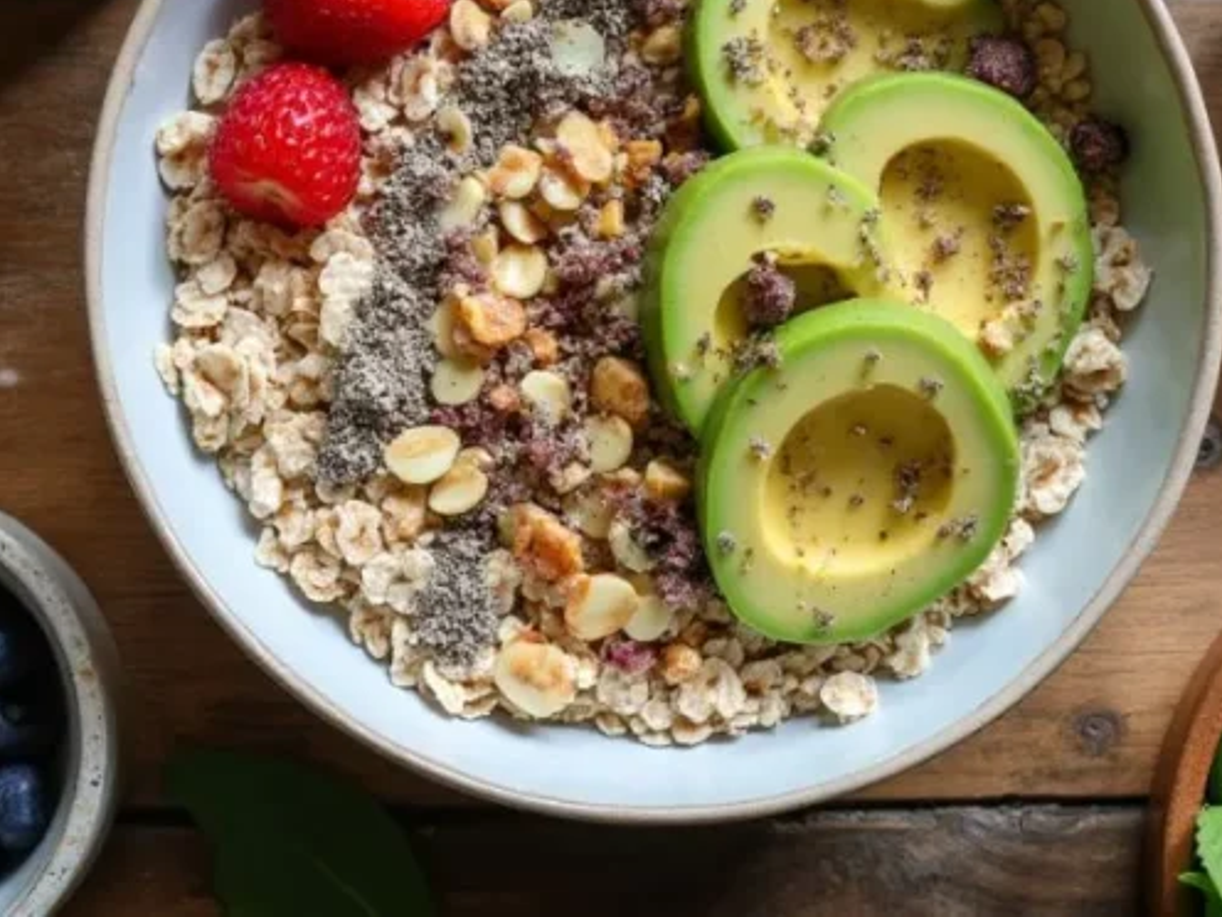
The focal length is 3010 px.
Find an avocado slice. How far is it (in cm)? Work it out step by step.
Position in the image: (853, 474)
Edges: (755, 627), (952, 326)
Span in pixels = sqrt((952 - 755)^2 + (627 - 326)^2) = 360 px
Actual span: about 6.4 cm
Distance = focal length * actual span / span in pixels = 3010 * 6.4 / 360 = 53.5 cm
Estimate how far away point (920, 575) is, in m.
0.532
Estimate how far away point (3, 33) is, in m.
0.574
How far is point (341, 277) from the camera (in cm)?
54.5
